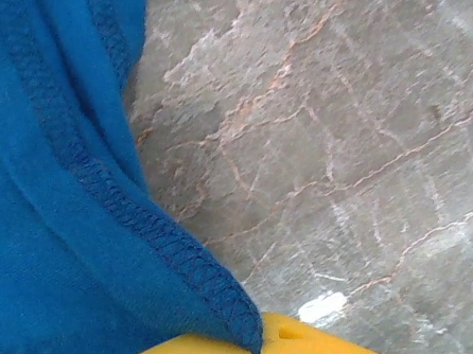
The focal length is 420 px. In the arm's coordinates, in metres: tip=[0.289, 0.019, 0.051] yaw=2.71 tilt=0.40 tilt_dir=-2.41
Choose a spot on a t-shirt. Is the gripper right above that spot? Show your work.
T-shirt: pixel (11, 192)
Going straight down, the gripper lands at: (239, 277)
Gap right in the image: about -0.062 m
Gap up in the image: about 0.030 m
Image right, in the arm's axes = (cos(yaw), sin(yaw)) = (cos(2.71), sin(2.71)) = (-0.908, 0.418)
Image up, in the arm's axes = (-sin(yaw), cos(yaw)) = (-0.418, -0.908)
Move = gap right * image right + gap up * image up = -0.062 * (-0.908, 0.418) + 0.030 * (-0.418, -0.908) = (0.044, -0.053) m
New position = tip + move = (0.289, 0.019) + (0.044, -0.053) = (0.333, -0.034) m
Length of the move = sqrt(0.044^2 + (-0.053)^2) = 0.069 m
Lined up (within 0.02 m)? 0.069 >= 0.02, so no
